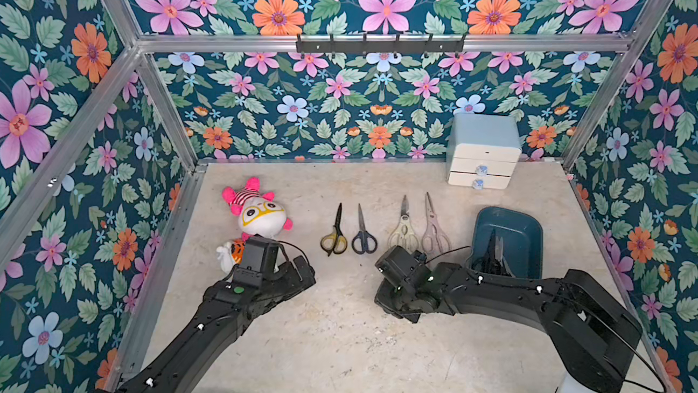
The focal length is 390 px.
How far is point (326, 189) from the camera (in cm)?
116.9
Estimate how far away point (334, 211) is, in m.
1.109
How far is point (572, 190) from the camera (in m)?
1.178
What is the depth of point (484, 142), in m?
1.057
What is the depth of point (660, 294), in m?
0.902
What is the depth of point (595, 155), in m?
1.140
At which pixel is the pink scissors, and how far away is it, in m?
(433, 240), 1.050 m
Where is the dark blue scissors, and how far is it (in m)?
(363, 241), 1.048 m
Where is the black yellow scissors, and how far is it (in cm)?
(335, 241), 103.6 cm
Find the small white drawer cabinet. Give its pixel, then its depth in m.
(482, 149), 1.060 m
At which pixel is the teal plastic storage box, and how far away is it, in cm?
(503, 239), 104.2 cm
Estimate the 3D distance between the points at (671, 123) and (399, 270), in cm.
69.6
